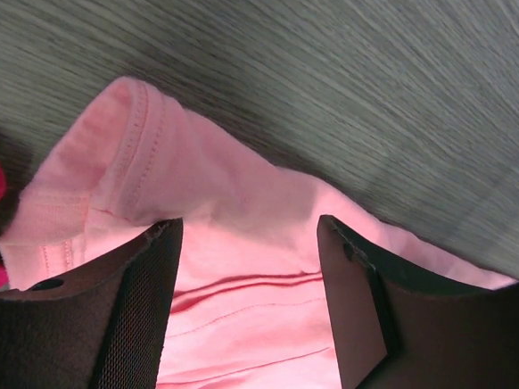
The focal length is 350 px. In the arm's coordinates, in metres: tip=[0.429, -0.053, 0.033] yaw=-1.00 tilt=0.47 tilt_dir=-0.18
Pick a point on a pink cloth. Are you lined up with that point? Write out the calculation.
Pink cloth: pixel (139, 161)
Going straight down, the gripper lands at: (251, 217)
Gap right in the picture ≈ -0.041 m
Gap up in the picture ≈ 0.035 m
Picture right, in the arm's axes = (cos(yaw), sin(yaw)) = (cos(-1.00), sin(-1.00)) = (0.540, -0.841)
Picture up, in the arm's axes = (-sin(yaw), cos(yaw)) = (0.841, 0.540)
Move = gap right × picture right + gap up × picture up = -0.041 × (0.540, -0.841) + 0.035 × (0.841, 0.540) = (0.007, 0.053) m
New position = tip + move = (0.429, -0.053) + (0.007, 0.053) = (0.436, 0.000) m
Distance to move = √(0.007² + 0.053²) = 0.053 m
Lined up (within 0.02 m)? 0.053 ≥ 0.02, so no
